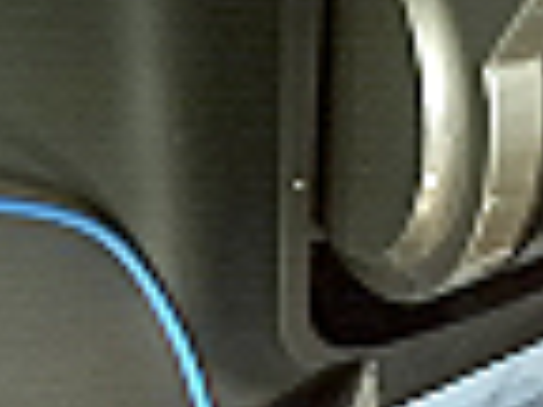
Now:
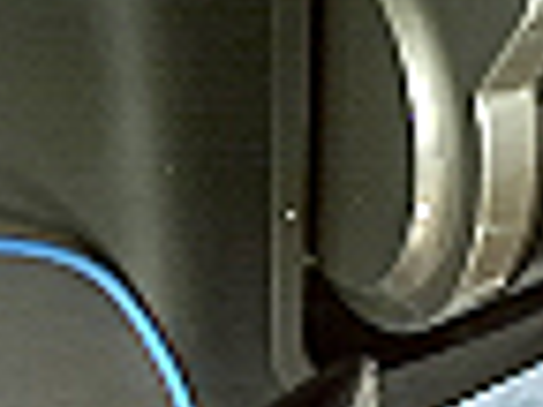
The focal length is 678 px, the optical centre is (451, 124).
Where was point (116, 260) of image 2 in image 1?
[124, 222]
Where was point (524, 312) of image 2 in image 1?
[525, 290]
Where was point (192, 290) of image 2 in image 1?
[200, 258]
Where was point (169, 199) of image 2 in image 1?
[179, 169]
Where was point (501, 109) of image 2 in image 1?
[509, 81]
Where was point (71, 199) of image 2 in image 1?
[83, 166]
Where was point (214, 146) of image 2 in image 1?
[224, 117]
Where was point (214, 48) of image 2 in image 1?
[225, 20]
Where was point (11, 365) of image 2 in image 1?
[23, 327]
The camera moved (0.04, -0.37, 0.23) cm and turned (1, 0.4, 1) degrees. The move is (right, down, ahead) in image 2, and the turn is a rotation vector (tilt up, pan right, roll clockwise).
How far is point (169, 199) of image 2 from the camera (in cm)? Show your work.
In image 1: (179, 169)
Lens distortion: small
Without the rotation = (179, 169) rotated by (-1, -0.4, -1) degrees = (174, 186)
Shift in y = 186 − 199 = -13 px
Pixels from centre = 186 − 124 = 62 px
Depth = (focal length × move down − pixels from centre × move ahead) ÷ shift = (678 × (-0.37) − 62 × 0.23) ÷ (-13) = (-250.86 − 14.26) ÷ (-13) = -265.12 ÷ (-13) = 20.4 cm
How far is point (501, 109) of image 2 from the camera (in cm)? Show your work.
In image 1: (509, 81)
Lens distortion: small
Without the rotation = (509, 81) rotated by (-1, -0.4, -1) degrees = (504, 92)
Shift in y = 92 − 109 = -17 px
Pixels from centre = 92 − 124 = -32 px
Depth = (focal length × move down − pixels from centre × move ahead) ÷ shift = (678 × (-0.37) − (-32) × 0.23) ÷ (-17) = (-250.86 − (-7.36)) ÷ (-17) = -243.5 ÷ (-17) = 14.3 cm
